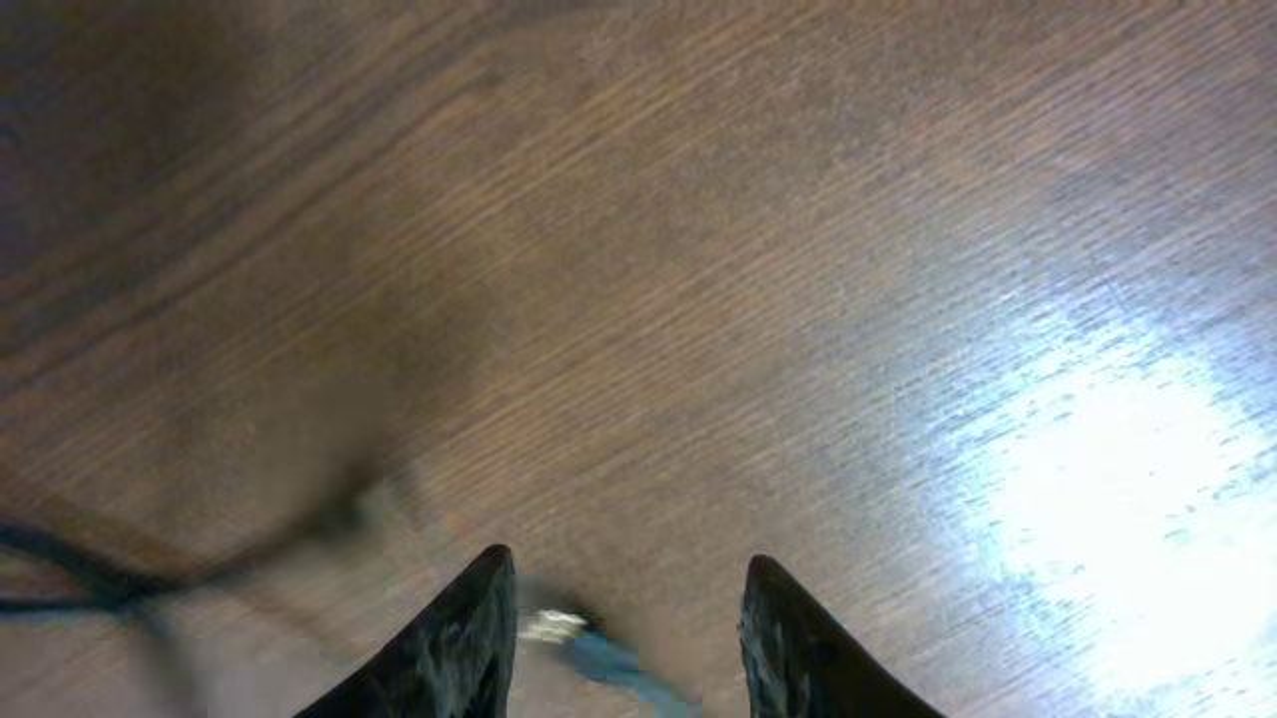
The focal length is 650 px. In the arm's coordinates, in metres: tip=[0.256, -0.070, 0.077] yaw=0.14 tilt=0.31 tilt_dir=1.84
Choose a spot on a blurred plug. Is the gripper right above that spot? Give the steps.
Blurred plug: at (579, 637)
Spot straight below the gripper: (647, 444)
Offset right in the picture ≈ -0.020 m
Offset up in the picture ≈ -0.059 m
Picture right, in the arm's axes = (cos(yaw), sin(yaw)) = (cos(0.14), sin(0.14)) = (0.990, 0.140)
Picture up, in the arm's axes = (-sin(yaw), cos(yaw)) = (-0.140, 0.990)
Move = offset right × picture right + offset up × picture up = -0.020 × (0.990, 0.140) + (-0.059) × (-0.140, 0.990) = (-0.012, -0.061) m
Goal = tip + move = (0.256, -0.070) + (-0.012, -0.061) = (0.244, -0.131) m
Length of the move = √((-0.012)² + (-0.061)²) = 0.062 m
Lined up (within 0.02 m)? 0.062 ≥ 0.02, so no
